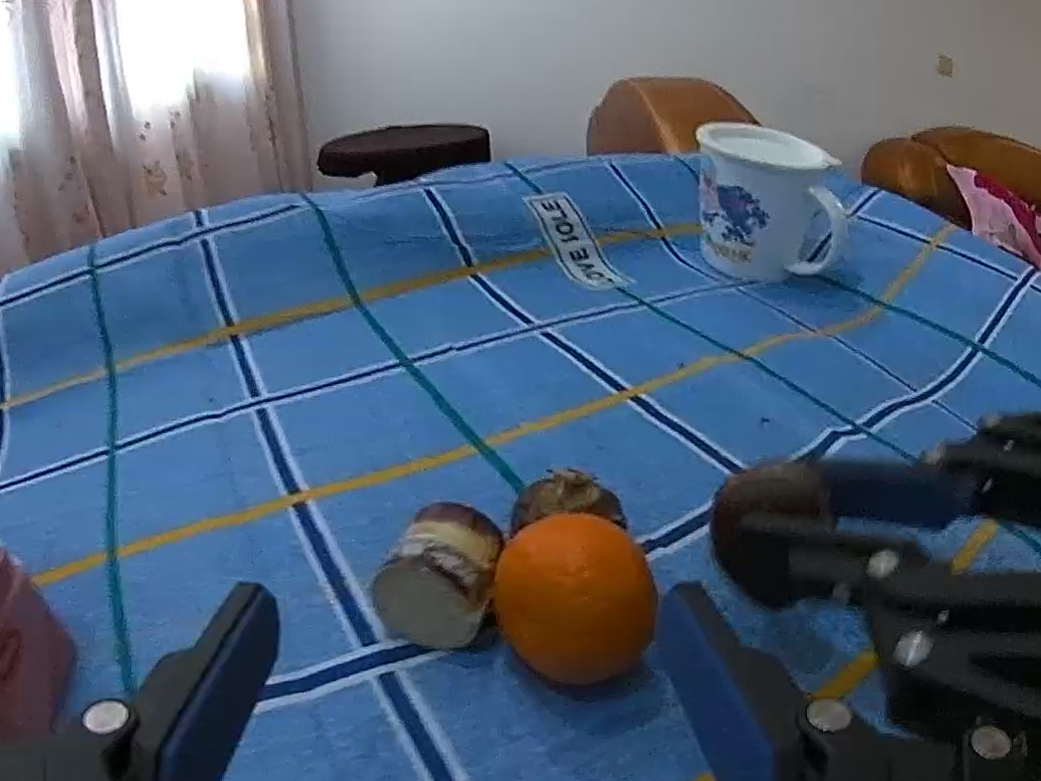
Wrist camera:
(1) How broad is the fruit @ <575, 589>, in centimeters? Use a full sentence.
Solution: The physical width of the fruit @ <575, 589> comes out to 4 centimetres.
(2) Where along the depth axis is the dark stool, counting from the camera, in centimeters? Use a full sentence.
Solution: The estimated depth of the dark stool from the camera is 184 centimetres.
